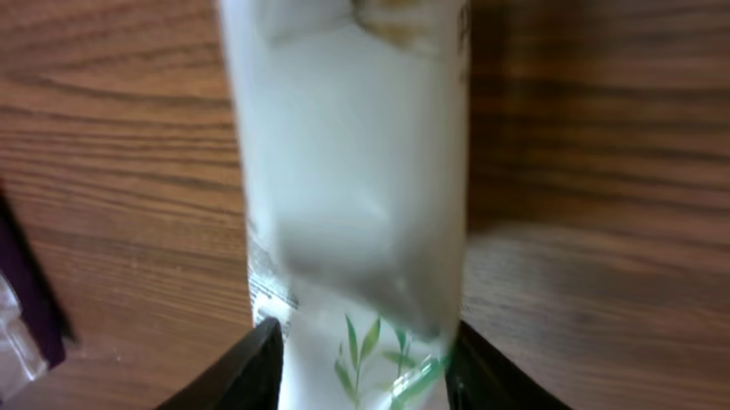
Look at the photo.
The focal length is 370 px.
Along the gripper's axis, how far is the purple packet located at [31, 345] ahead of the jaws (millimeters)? Roughly 75 mm.
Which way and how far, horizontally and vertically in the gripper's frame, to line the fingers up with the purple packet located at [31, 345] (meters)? Left by 0.179 m; down by 0.081 m.
